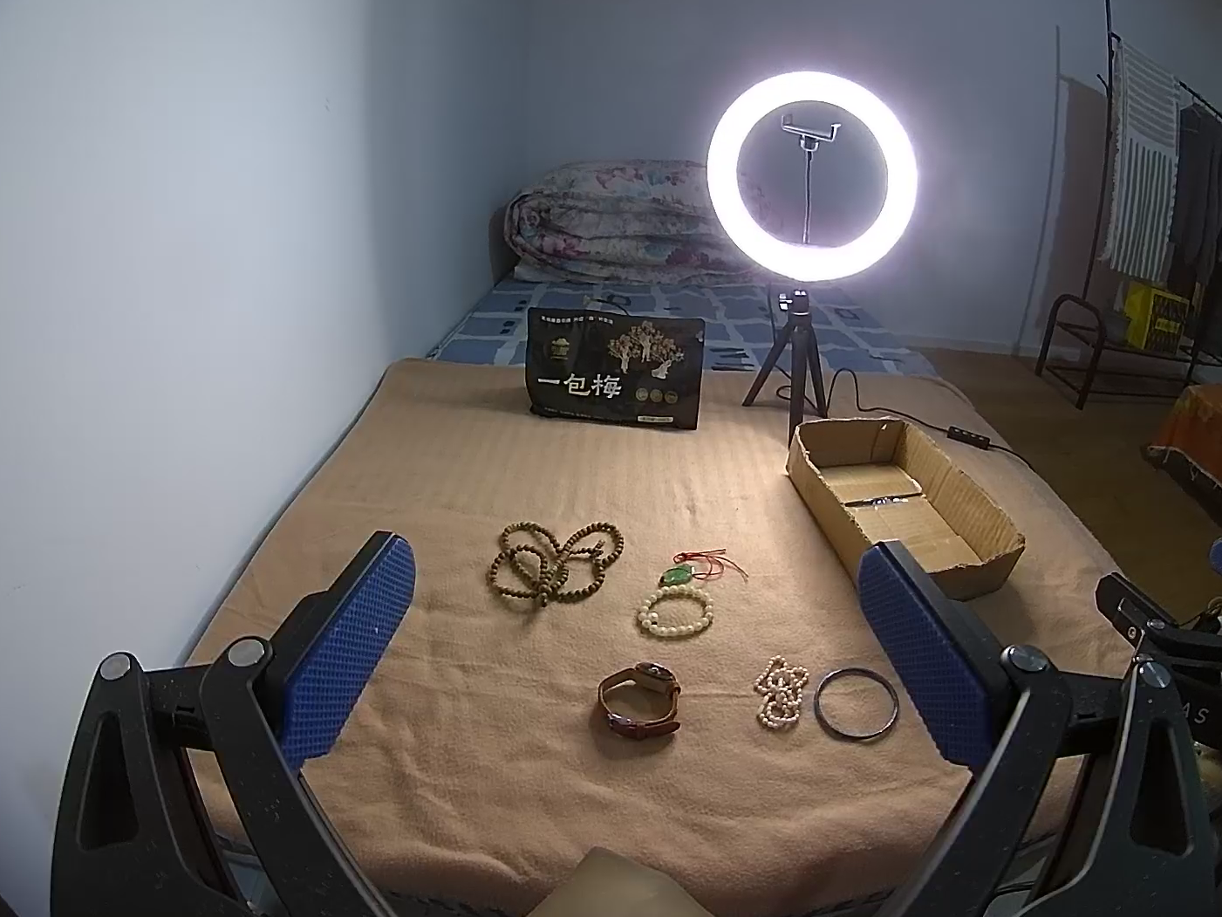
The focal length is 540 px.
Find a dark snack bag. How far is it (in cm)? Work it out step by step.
Pixel: (617, 369)
Opposite edges: (524, 360), (702, 375)
Span in pixels = √((702 − 524)² + (375 − 360)²) = 179 px
Real span ≈ 23.5 cm
Depth = focal length × real span / span in pixels = 540 × 23.5 / 179 = 70.9 cm
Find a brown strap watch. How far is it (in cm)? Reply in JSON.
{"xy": [640, 702], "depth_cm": 34.2}
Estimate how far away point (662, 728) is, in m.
0.314
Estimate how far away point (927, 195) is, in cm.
175.1
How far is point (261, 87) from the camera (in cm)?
39.1
